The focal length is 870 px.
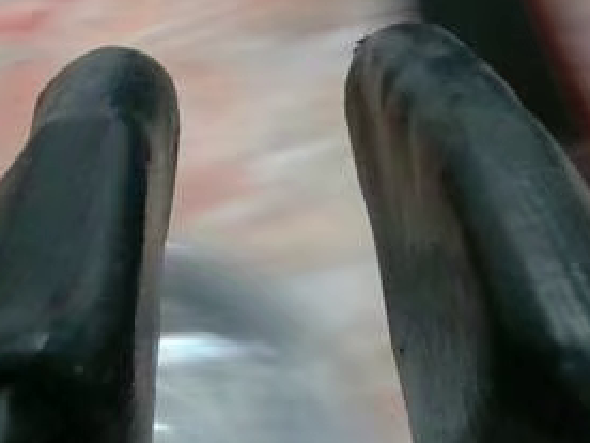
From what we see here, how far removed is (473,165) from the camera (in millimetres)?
70

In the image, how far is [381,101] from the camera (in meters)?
0.090

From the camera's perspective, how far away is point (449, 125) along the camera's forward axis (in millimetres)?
75

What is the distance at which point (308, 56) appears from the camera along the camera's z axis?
379mm

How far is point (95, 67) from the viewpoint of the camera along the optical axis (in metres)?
0.090
